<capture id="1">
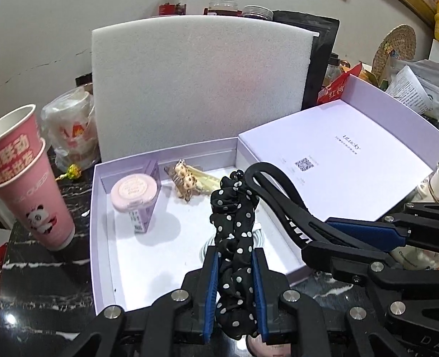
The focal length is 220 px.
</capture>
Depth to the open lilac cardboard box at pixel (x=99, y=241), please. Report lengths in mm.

210

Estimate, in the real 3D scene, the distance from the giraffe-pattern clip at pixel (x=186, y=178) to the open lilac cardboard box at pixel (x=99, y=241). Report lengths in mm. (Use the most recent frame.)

133

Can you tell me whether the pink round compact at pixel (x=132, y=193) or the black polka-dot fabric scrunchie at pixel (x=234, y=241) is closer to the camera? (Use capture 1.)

black polka-dot fabric scrunchie

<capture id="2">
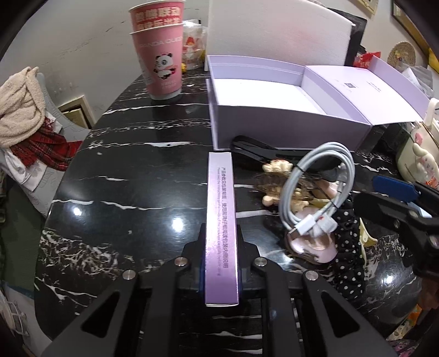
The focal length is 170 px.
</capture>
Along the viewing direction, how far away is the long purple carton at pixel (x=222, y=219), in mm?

82

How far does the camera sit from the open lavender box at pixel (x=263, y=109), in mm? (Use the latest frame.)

141

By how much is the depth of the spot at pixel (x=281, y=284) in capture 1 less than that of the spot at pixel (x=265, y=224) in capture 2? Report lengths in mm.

54

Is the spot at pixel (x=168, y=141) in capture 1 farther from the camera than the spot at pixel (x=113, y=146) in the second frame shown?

Yes.

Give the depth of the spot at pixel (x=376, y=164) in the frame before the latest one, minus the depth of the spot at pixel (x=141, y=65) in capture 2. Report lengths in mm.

46

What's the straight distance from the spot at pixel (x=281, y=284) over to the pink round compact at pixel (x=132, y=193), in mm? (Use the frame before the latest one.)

189

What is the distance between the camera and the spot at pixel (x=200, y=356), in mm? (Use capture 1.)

155

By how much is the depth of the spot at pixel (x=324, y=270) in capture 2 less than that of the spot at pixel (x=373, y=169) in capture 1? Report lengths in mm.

120

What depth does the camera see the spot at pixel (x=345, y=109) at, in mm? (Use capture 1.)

328

